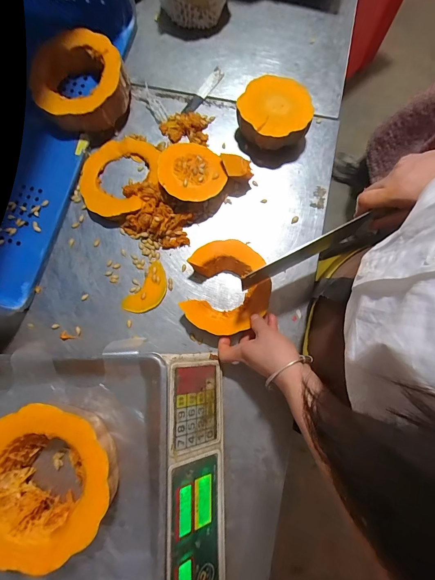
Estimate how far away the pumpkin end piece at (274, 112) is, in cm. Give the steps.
Endpoints: (236, 112), (314, 112)
Actual size: about 12.9 cm
Apparent size = 314 - 236 = 78 px
Focal length: about 300 px
Distance from the camera = focal length * actual size / apparent size = 300 * 12.9 / 78 = 49.6 cm
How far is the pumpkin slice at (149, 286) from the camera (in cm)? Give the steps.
Endpoints: (161, 263), (124, 310)
Actual size: about 9.5 cm
Apparent size = sqrt((161 - 124)^2 + (310 - 263)^2) = 60 px
Distance from the camera = focal length * actual size / apparent size = 300 * 9.5 / 60 = 47.5 cm
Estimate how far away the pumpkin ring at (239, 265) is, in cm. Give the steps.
Endpoints: (226, 239), (226, 336)
Actual size: about 14.8 cm
Apparent size = 336 - 239 = 97 px
Distance from the camera = focal length * actual size / apparent size = 300 * 14.8 / 97 = 45.8 cm
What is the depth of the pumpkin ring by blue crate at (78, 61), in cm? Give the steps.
Endpoints: (79, 27), (79, 132)
Actual size: about 17.5 cm
Apparent size = 132 - 27 = 105 px
Distance from the camera = focal length * actual size / apparent size = 300 * 17.5 / 105 = 50.0 cm
